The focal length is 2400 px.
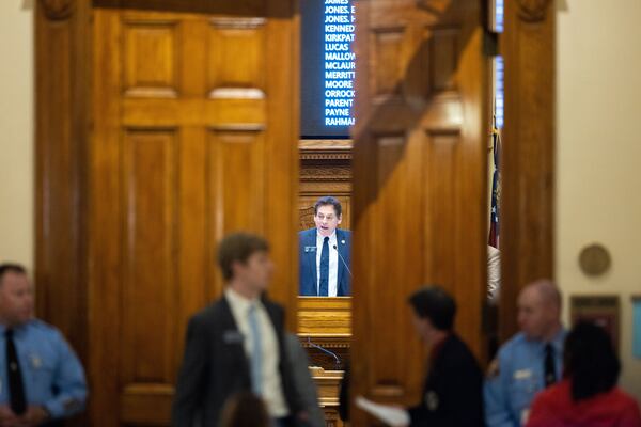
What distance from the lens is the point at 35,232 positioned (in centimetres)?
1043

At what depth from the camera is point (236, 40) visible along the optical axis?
1078cm

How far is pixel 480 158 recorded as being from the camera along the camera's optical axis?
10.7 meters

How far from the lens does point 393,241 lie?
10.8 meters

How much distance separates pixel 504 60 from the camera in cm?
1041

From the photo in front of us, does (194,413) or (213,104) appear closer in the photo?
(194,413)

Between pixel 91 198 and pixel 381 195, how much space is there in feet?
4.27

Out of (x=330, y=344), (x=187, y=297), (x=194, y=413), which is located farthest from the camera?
(x=330, y=344)

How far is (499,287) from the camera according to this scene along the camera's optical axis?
10586mm

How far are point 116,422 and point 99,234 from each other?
84cm

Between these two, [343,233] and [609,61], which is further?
[343,233]

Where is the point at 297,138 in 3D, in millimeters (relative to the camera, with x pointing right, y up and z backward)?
(-103, 337, -10750)

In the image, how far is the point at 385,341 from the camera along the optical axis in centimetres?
1075

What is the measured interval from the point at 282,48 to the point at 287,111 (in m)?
0.29

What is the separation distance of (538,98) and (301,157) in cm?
1005

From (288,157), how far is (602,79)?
1434 millimetres

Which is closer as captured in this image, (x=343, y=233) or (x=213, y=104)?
(x=213, y=104)

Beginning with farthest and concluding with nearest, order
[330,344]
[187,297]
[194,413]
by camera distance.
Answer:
[330,344] > [187,297] > [194,413]

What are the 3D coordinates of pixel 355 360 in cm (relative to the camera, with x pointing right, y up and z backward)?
(16, -66, -1080)

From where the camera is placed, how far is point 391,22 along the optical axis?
427 inches

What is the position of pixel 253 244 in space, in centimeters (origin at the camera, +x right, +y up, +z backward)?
(-25, -12, -896)

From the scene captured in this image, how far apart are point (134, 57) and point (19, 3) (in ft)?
1.91

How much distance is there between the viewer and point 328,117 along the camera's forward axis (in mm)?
20328
